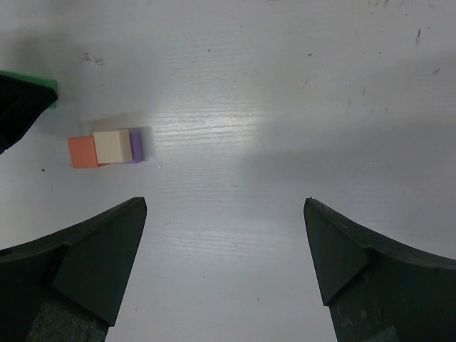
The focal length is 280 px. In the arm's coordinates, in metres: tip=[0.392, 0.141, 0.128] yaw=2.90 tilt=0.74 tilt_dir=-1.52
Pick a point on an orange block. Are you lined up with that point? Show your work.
Orange block: at (83, 152)
Going straight down, the gripper lands at: (260, 170)
Offset right in the picture ≈ -0.162 m
Offset up in the picture ≈ 0.016 m
Picture right, in the arm's axes = (cos(yaw), sin(yaw)) = (cos(2.90), sin(2.90)) = (-0.971, 0.239)
Picture up, in the arm's axes = (-sin(yaw), cos(yaw)) = (-0.239, -0.971)
Move = offset right × picture right + offset up × picture up = -0.162 × (-0.971, 0.239) + 0.016 × (-0.239, -0.971) = (0.153, -0.054) m
Goal = tip + move = (0.392, 0.141) + (0.153, -0.054) = (0.545, 0.087) m
Distance to move = √(0.153² + (-0.054)²) = 0.162 m
Lined up (within 0.02 m)? 0.162 ≥ 0.02, so no
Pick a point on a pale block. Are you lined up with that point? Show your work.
Pale block: at (112, 145)
Going straight down, the gripper lands at: (260, 170)
Offset right in the picture ≈ -0.129 m
Offset up in the picture ≈ 0.023 m
Picture right, in the arm's axes = (cos(yaw), sin(yaw)) = (cos(2.90), sin(2.90)) = (-0.971, 0.239)
Picture up, in the arm's axes = (-sin(yaw), cos(yaw)) = (-0.239, -0.971)
Move = offset right × picture right + offset up × picture up = -0.129 × (-0.971, 0.239) + 0.023 × (-0.239, -0.971) = (0.120, -0.053) m
Goal = tip + move = (0.392, 0.141) + (0.120, -0.053) = (0.512, 0.088) m
Distance to move = √(0.120² + (-0.053)²) = 0.131 m
Lined up (within 0.02 m)? 0.131 ≥ 0.02, so no
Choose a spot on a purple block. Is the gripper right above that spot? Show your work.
Purple block: at (135, 135)
Going straight down, the gripper lands at: (260, 170)
Offset right in the picture ≈ -0.120 m
Offset up in the picture ≈ 0.031 m
Picture right, in the arm's axes = (cos(yaw), sin(yaw)) = (cos(2.90), sin(2.90)) = (-0.971, 0.239)
Picture up, in the arm's axes = (-sin(yaw), cos(yaw)) = (-0.239, -0.971)
Move = offset right × picture right + offset up × picture up = -0.120 × (-0.971, 0.239) + 0.031 × (-0.239, -0.971) = (0.109, -0.059) m
Goal = tip + move = (0.392, 0.141) + (0.109, -0.059) = (0.501, 0.082) m
Distance to move = √(0.109² + (-0.059)²) = 0.124 m
Lined up (within 0.02 m)? 0.124 ≥ 0.02, so no
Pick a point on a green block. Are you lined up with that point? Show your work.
Green block: at (48, 82)
Going straight down, the gripper lands at: (260, 170)
Offset right in the picture ≈ -0.220 m
Offset up in the picture ≈ 0.085 m
Picture right, in the arm's axes = (cos(yaw), sin(yaw)) = (cos(2.90), sin(2.90)) = (-0.971, 0.239)
Picture up, in the arm's axes = (-sin(yaw), cos(yaw)) = (-0.239, -0.971)
Move = offset right × picture right + offset up × picture up = -0.220 × (-0.971, 0.239) + 0.085 × (-0.239, -0.971) = (0.193, -0.135) m
Goal = tip + move = (0.392, 0.141) + (0.193, -0.135) = (0.585, 0.006) m
Distance to move = √(0.193² + (-0.135)²) = 0.236 m
Lined up (within 0.02 m)? 0.236 ≥ 0.02, so no
